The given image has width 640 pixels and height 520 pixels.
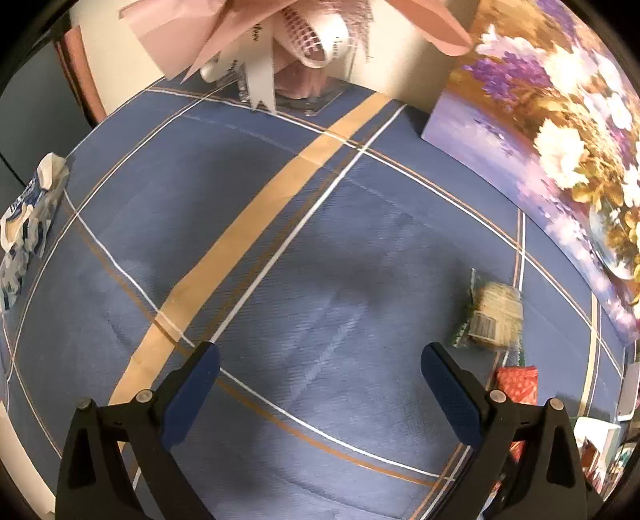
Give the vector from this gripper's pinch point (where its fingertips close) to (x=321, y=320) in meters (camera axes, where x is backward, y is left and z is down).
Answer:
(-0.026, -0.002, -0.005)

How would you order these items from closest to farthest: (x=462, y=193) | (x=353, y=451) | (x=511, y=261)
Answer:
(x=353, y=451)
(x=511, y=261)
(x=462, y=193)

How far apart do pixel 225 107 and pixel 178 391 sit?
1.024ft

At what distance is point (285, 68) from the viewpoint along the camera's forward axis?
183mm

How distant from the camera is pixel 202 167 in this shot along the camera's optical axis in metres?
0.20

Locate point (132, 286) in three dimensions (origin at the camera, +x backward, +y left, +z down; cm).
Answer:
(-15.0, 14.5, 0.9)

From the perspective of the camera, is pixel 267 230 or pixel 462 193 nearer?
pixel 267 230

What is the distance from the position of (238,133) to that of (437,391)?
275mm

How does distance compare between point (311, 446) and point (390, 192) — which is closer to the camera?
point (311, 446)

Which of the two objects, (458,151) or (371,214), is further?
(458,151)

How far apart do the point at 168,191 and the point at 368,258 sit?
18.5 centimetres

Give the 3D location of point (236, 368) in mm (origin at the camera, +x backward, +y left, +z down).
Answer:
(-140, 52, 59)

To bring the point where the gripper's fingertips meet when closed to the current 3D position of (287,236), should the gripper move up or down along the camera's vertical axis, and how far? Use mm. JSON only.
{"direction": "up", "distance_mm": 62}

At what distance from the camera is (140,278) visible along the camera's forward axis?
0.504 ft

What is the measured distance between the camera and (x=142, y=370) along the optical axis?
0.424ft

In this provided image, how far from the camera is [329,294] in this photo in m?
0.16

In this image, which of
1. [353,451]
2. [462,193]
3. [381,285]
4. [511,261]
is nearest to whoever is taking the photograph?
[353,451]

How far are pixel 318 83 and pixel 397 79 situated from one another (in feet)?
0.42

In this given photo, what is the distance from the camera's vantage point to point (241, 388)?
135 mm

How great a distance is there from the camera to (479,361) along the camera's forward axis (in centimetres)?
15.2

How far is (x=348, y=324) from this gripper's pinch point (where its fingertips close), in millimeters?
33

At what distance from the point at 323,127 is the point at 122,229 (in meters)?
0.23

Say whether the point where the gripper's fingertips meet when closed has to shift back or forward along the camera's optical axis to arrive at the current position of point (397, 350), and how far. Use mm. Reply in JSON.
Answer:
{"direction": "forward", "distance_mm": 22}

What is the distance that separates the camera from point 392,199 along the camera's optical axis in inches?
7.86

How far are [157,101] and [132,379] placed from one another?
1.302 feet

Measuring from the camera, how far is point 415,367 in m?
0.15

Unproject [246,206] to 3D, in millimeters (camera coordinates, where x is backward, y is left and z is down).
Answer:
(-184, 58, -54)
